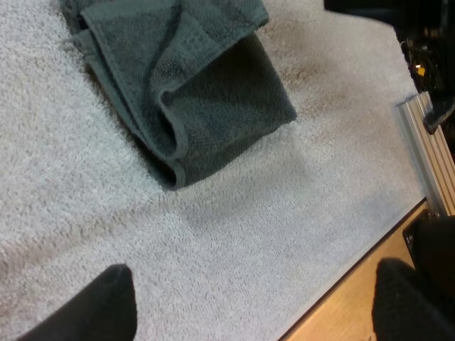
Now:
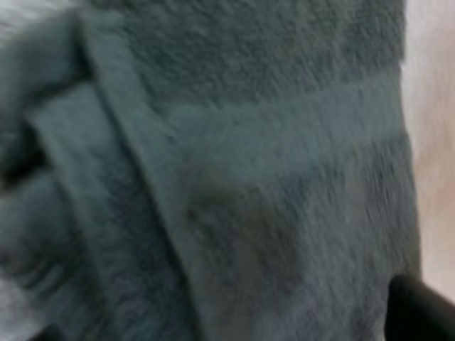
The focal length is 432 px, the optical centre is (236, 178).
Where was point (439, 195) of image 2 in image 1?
[331, 103]
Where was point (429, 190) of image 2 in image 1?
[317, 96]
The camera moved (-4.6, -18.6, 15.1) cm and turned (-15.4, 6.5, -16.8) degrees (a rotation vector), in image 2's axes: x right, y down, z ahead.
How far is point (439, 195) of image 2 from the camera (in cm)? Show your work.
In image 1: (331, 103)
Lens distortion: small
With the camera's turn undone = (331, 103) rotated by (15.4, -6.5, 16.8) degrees = (322, 6)
Disparity in y = 6 - 195 = -189 px
Pixels from centre = 6 - 178 = -172 px
Depth = (focal length * move down - pixels from centre * move ahead) / disparity = (432 * (-18.6) - (-172) * 15.1) / (-189) = (-8035.2 - (-2597.2)) / (-189) = -5438 / (-189) = 28.8 cm
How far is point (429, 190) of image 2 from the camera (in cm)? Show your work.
In image 1: (317, 96)
Lens distortion: small
With the camera's turn undone = (317, 96) rotated by (15.4, -6.5, 16.8) degrees = (311, -7)
Disparity in y = -7 - 190 = -197 px
Pixels from centre = -7 - 178 = -185 px
Depth = (focal length * move down - pixels from centre * move ahead) / disparity = (432 * (-18.6) - (-185) * 15.1) / (-197) = (-8035.2 - (-2793.5)) / (-197) = -5241.7 / (-197) = 26.6 cm
